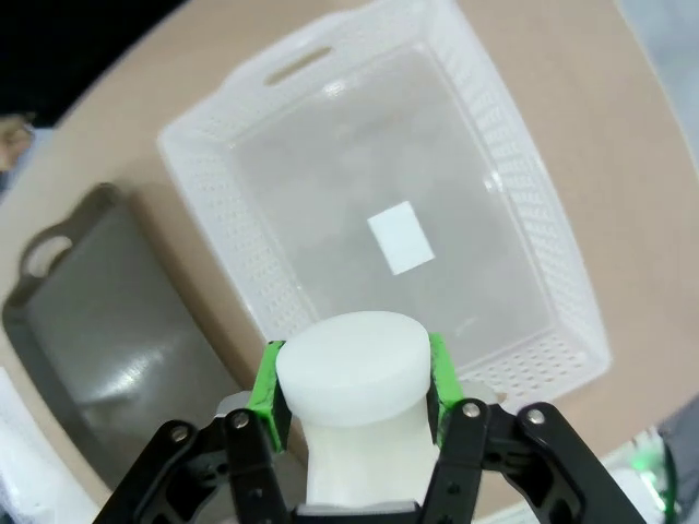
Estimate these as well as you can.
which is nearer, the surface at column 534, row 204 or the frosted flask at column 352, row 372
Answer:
Pretty sure it's the frosted flask at column 352, row 372.
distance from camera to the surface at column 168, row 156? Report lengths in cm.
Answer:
It's about 23.8 cm away.
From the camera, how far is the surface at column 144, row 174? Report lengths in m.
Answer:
I'd say 0.323 m.
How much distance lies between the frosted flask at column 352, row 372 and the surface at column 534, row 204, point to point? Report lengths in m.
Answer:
About 0.210 m.
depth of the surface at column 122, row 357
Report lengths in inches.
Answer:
I'd say 14.4 in.
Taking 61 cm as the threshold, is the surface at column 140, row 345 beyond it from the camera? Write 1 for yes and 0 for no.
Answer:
0
